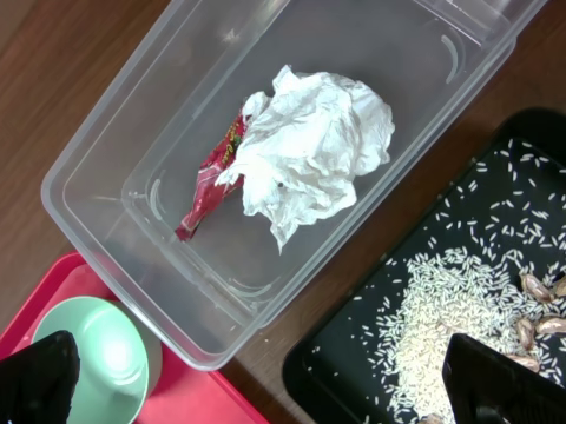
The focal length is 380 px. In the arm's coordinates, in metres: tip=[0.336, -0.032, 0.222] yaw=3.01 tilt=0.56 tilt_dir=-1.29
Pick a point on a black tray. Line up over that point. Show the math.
Black tray: at (333, 386)
Where the gripper would land: (330, 275)
Gap right in the image: about 0.002 m
Gap up in the image: about -0.092 m
Image right, in the arm's axes = (cos(yaw), sin(yaw)) = (cos(3.01), sin(3.01)) = (-0.991, 0.131)
Image up, in the arm's axes = (-sin(yaw), cos(yaw)) = (-0.131, -0.991)
Move = gap right * image right + gap up * image up = 0.002 * (-0.991, 0.131) + (-0.092) * (-0.131, -0.991) = (0.010, 0.091) m
Target = tip + move = (0.336, -0.032) + (0.010, 0.091) = (0.346, 0.059) m
Length of the move = sqrt(0.010^2 + 0.091^2) = 0.092 m
Lined up to begin with (within 0.02 m)? 0.092 >= 0.02, so no
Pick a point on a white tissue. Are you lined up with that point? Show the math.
White tissue: at (315, 143)
Where the gripper would land: (330, 275)
Gap right in the image: about -0.007 m
Gap up in the image: about 0.103 m
Image right, in the arm's axes = (cos(yaw), sin(yaw)) = (cos(3.01), sin(3.01)) = (-0.991, 0.131)
Image up, in the arm's axes = (-sin(yaw), cos(yaw)) = (-0.131, -0.991)
Move = gap right * image right + gap up * image up = -0.007 * (-0.991, 0.131) + 0.103 * (-0.131, -0.991) = (-0.007, -0.103) m
Target = tip + move = (0.336, -0.032) + (-0.007, -0.103) = (0.329, -0.135) m
Length of the move = sqrt((-0.007)^2 + (-0.103)^2) = 0.103 m
Lined up (within 0.02 m)? 0.103 >= 0.02, so no
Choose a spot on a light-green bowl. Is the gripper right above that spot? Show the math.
Light-green bowl: at (113, 378)
Where the gripper would land: (330, 275)
Gap right in the image: about -0.195 m
Gap up in the image: about -0.097 m
Image right, in the arm's axes = (cos(yaw), sin(yaw)) = (cos(3.01), sin(3.01)) = (-0.991, 0.131)
Image up, in the arm's axes = (-sin(yaw), cos(yaw)) = (-0.131, -0.991)
Move = gap right * image right + gap up * image up = -0.195 * (-0.991, 0.131) + (-0.097) * (-0.131, -0.991) = (0.206, 0.071) m
Target = tip + move = (0.336, -0.032) + (0.206, 0.071) = (0.542, 0.039) m
Length of the move = sqrt(0.206^2 + 0.071^2) = 0.218 m
Lined up (within 0.02 m)? 0.218 >= 0.02, so no
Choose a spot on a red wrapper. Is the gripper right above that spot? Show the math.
Red wrapper: at (210, 194)
Where the gripper would land: (330, 275)
Gap right in the image: about -0.099 m
Gap up in the image: about 0.068 m
Image right, in the arm's axes = (cos(yaw), sin(yaw)) = (cos(3.01), sin(3.01)) = (-0.991, 0.131)
Image up, in the arm's axes = (-sin(yaw), cos(yaw)) = (-0.131, -0.991)
Move = gap right * image right + gap up * image up = -0.099 * (-0.991, 0.131) + 0.068 * (-0.131, -0.991) = (0.089, -0.080) m
Target = tip + move = (0.336, -0.032) + (0.089, -0.080) = (0.425, -0.112) m
Length of the move = sqrt(0.089^2 + (-0.080)^2) = 0.120 m
Lined up (within 0.02 m)? 0.120 >= 0.02, so no
